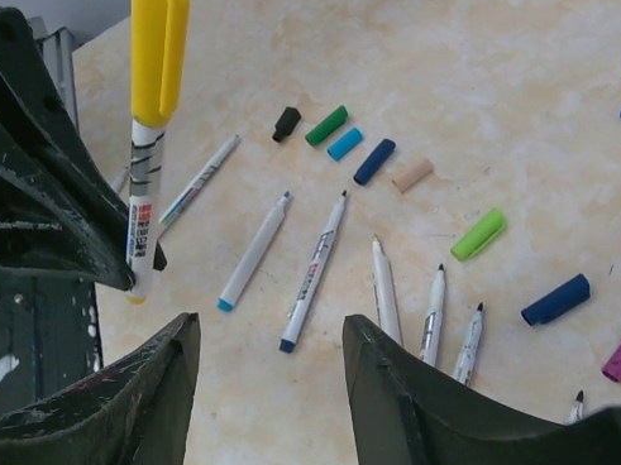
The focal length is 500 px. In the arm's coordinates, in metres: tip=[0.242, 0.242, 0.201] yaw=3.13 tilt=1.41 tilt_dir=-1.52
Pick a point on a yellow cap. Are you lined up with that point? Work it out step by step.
Yellow cap: pixel (161, 3)
Going straight down, the gripper lands at: (381, 436)
Error right in the image ≈ 0.003 m
Error up in the image ≈ 0.041 m
Image right, in the arm's axes = (cos(yaw), sin(yaw)) = (cos(3.13), sin(3.13)) = (-1.000, 0.012)
Image up, in the arm's axes = (-sin(yaw), cos(yaw)) = (-0.012, -1.000)
Move = error right · image right + error up · image up = 0.003 · (-1.000, 0.012) + 0.041 · (-0.012, -1.000) = (-0.003, -0.041) m
New position = tip + move = (0.242, 0.242) + (-0.003, -0.041) = (0.239, 0.201) m
Length of the move = √((-0.003)² + (-0.041)²) = 0.041 m
Lined up (within 0.02 m)? 0.041 ≥ 0.02, so no
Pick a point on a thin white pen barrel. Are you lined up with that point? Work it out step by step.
Thin white pen barrel: pixel (147, 139)
Going straight down, the gripper lands at: (381, 436)
Error right in the image ≈ -0.020 m
Error up in the image ≈ 0.039 m
Image right, in the arm's axes = (cos(yaw), sin(yaw)) = (cos(3.13), sin(3.13)) = (-1.000, 0.012)
Image up, in the arm's axes = (-sin(yaw), cos(yaw)) = (-0.012, -1.000)
Move = error right · image right + error up · image up = -0.020 · (-1.000, 0.012) + 0.039 · (-0.012, -1.000) = (0.020, -0.039) m
New position = tip + move = (0.242, 0.242) + (0.020, -0.039) = (0.262, 0.203) m
Length of the move = √(0.020² + (-0.039)²) = 0.044 m
Lined up (within 0.02 m)? 0.044 ≥ 0.02, so no
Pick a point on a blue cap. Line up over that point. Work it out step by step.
Blue cap: pixel (573, 291)
Going straight down, the gripper lands at: (381, 436)
Error right in the image ≈ 0.123 m
Error up in the image ≈ 0.071 m
Image right, in the arm's axes = (cos(yaw), sin(yaw)) = (cos(3.13), sin(3.13)) = (-1.000, 0.012)
Image up, in the arm's axes = (-sin(yaw), cos(yaw)) = (-0.012, -1.000)
Move = error right · image right + error up · image up = 0.123 · (-1.000, 0.012) + 0.071 · (-0.012, -1.000) = (-0.124, -0.070) m
New position = tip + move = (0.242, 0.242) + (-0.124, -0.070) = (0.118, 0.172) m
Length of the move = √((-0.124)² + (-0.070)²) = 0.142 m
Already lined up (within 0.02 m)? 0.142 ≥ 0.02, so no
